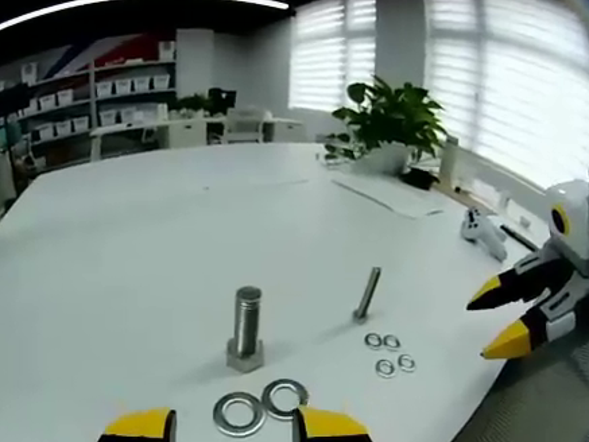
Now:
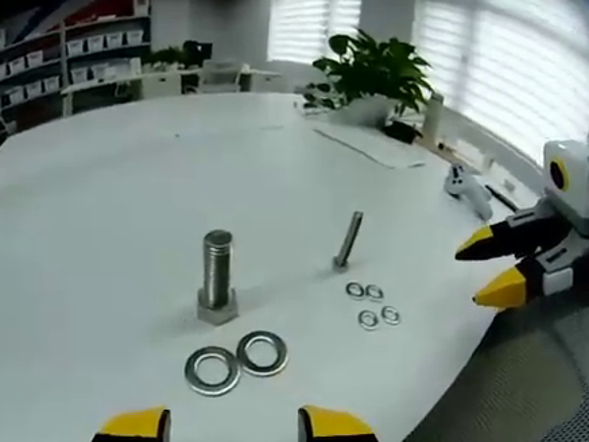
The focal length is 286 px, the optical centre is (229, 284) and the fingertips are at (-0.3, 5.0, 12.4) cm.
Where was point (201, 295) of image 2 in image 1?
[231, 345]
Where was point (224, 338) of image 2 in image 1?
[250, 385]
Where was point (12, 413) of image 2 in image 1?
[38, 438]
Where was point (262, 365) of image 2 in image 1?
[285, 410]
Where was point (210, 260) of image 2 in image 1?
[241, 314]
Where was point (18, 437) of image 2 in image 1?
out of view
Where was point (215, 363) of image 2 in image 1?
[241, 407]
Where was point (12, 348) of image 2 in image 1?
[42, 379]
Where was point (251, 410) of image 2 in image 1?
out of view
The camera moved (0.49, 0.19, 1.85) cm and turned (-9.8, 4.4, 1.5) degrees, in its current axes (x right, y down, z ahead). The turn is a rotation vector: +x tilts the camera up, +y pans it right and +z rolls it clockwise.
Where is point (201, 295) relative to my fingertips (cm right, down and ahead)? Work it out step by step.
In image 1: (231, 345)
Lens distortion: small
With the camera's turn undone = (231, 345) rotated by (9.8, -4.4, -1.5) degrees = (210, 295)
Disparity in x = 210 - 201 = 9 px, too small to triangulate
Depth by eye: about 21.0 cm
Right of the camera = (x - centre x) * depth / focal length = (201 - 229) * 21.0 / 286 = -2.1 cm
Down from the camera = (y - centre y) * depth / focal length = (295 - 284) * 21.0 / 286 = 0.8 cm
Offset = (right, down, depth) - fingertips = (-2.1, 0.8, 21.0) - (-0.3, 5.0, 12.4) = (-1.8, -4.2, 8.6) cm
Between the fingers? no
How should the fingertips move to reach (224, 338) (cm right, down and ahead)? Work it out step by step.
In image 1: (250, 385)
Lens distortion: small
With the camera's turn undone = (250, 385) rotated by (9.8, -4.4, -1.5) degrees = (229, 332)
Disparity in y = 332 - 338 = -6 px, too small to triangulate
Depth by eye: about 20.1 cm
Right of the camera = (x - centre x) * depth / focal length = (224 - 229) * 20.1 / 286 = -0.4 cm
Down from the camera = (y - centre y) * depth / focal length = (338 - 284) * 20.1 / 286 = 3.8 cm
Offset = (right, down, depth) - fingertips = (-0.4, 3.8, 20.1) - (-0.3, 5.0, 12.4) = (-0.1, -1.2, 7.7) cm
Between the fingers? no
